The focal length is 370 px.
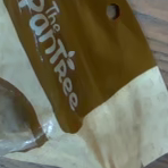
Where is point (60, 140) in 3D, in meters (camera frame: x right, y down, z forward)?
(-0.011, 0.025, 0.167)

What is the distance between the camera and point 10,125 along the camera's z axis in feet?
0.532

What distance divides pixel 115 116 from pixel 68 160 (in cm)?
3.3

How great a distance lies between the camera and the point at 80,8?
0.536 ft

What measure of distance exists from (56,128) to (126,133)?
0.143 feet

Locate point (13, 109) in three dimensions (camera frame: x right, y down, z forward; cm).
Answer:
(-3.2, 1.1, 16.2)

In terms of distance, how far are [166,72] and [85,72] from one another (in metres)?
0.051

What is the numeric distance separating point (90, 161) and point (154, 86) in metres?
0.051

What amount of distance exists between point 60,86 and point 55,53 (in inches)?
0.55

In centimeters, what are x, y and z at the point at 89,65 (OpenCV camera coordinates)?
(0.2, -0.8, 16.7)

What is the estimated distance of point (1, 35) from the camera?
15.4 centimetres

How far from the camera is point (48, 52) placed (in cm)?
15.2

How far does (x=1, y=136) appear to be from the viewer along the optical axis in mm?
163

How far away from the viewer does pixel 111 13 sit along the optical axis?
181 millimetres

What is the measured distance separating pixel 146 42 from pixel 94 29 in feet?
0.113

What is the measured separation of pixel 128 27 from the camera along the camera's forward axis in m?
0.186

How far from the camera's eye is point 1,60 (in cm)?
15.8

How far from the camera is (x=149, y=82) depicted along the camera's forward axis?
196mm
